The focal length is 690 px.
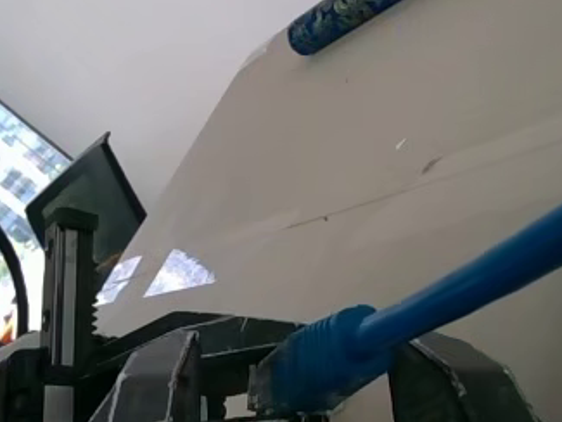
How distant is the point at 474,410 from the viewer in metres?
0.070

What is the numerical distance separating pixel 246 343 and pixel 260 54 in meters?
0.770

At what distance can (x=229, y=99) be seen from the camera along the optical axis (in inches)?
34.05

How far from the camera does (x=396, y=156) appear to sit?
445mm

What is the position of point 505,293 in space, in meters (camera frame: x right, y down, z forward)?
(0.023, 0.009, 0.072)

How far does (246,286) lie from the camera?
479 mm

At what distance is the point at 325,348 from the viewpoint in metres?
0.091

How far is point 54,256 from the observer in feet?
0.598

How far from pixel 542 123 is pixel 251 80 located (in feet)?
1.724

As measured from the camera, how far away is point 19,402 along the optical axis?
0.169 m

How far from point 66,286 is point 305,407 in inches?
3.98

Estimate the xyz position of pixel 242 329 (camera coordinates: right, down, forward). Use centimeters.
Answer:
(-0.9, 2.9, 16.3)

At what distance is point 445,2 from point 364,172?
18.0 cm

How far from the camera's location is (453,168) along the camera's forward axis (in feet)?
1.270

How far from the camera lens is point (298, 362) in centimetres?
9.8

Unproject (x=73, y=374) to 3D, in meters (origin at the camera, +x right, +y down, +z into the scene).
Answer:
(-0.055, 0.044, 0.176)
